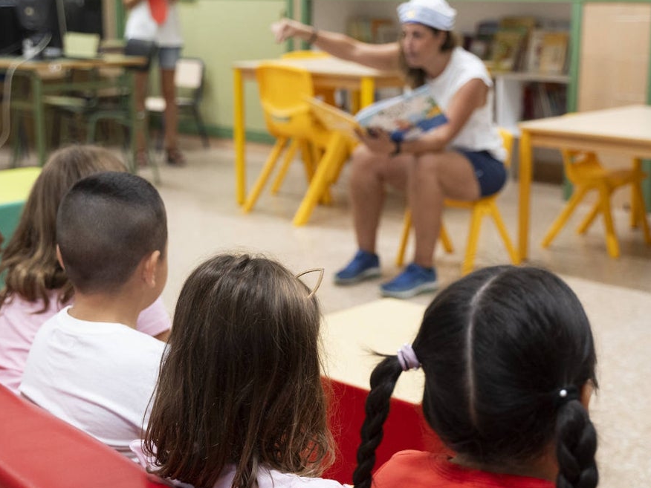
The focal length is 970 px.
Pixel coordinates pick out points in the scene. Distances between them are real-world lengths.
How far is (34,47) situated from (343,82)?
2432 millimetres

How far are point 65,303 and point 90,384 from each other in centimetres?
53

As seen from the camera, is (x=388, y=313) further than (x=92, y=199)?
Yes

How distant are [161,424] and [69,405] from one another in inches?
12.7

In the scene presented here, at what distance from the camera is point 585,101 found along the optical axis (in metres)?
5.44

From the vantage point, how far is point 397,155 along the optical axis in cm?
389

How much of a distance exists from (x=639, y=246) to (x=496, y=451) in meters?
3.81

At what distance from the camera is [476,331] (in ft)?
3.18

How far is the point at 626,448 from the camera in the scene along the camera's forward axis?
254 centimetres

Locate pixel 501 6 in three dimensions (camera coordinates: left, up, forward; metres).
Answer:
(-1.13, 1.54, 6.24)

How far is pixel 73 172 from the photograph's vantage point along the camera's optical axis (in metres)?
2.00

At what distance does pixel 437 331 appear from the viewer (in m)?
1.01

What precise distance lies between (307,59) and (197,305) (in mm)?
4502

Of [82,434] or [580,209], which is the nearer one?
[82,434]

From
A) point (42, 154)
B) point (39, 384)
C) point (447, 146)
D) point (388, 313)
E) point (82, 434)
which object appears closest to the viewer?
point (82, 434)

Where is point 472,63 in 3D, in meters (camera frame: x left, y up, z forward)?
(-0.58, 0.71, 3.81)

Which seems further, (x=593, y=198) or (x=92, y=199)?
(x=593, y=198)

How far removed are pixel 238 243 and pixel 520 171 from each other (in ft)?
4.37

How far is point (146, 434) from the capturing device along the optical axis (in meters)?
1.11

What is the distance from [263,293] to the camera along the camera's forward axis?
1.08 metres

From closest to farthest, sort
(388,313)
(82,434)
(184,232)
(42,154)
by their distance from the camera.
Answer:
1. (82,434)
2. (388,313)
3. (184,232)
4. (42,154)

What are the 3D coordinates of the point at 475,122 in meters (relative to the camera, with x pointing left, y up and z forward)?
(-0.60, 0.48, 3.86)

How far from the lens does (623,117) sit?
4389 millimetres
